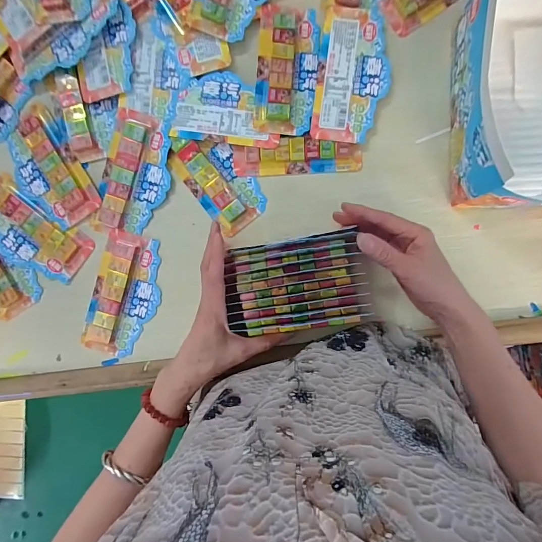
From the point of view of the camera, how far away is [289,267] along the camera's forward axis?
0.375 meters

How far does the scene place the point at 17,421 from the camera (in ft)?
3.746

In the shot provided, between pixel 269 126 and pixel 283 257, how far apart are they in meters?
0.151

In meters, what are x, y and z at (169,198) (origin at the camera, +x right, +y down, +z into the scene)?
(-0.119, -0.085, 0.416)

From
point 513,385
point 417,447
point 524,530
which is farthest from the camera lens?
point 513,385

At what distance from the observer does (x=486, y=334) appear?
1.064 ft

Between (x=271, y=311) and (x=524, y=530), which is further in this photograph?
(x=271, y=311)

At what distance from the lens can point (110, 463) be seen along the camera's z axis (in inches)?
13.05

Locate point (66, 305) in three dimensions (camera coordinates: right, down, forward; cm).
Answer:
(-24.6, 4.1, 42.4)

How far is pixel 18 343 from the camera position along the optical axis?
432mm

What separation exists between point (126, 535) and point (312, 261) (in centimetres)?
26.8

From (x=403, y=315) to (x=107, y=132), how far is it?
406mm

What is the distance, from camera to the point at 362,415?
0.254 metres

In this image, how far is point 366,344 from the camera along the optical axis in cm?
34.7

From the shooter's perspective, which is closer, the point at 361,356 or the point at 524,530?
the point at 524,530

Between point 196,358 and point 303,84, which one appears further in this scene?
point 303,84

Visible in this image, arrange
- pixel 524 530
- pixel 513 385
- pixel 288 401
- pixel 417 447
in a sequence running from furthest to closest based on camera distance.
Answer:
1. pixel 513 385
2. pixel 288 401
3. pixel 417 447
4. pixel 524 530

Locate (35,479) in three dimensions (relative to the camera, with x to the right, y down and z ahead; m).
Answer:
(-0.751, 0.663, 1.124)

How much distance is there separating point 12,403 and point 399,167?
4.388 feet

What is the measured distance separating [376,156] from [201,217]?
214 mm

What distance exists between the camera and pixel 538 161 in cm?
38.4

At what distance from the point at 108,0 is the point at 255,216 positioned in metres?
0.284

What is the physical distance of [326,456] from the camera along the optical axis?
21.1 cm
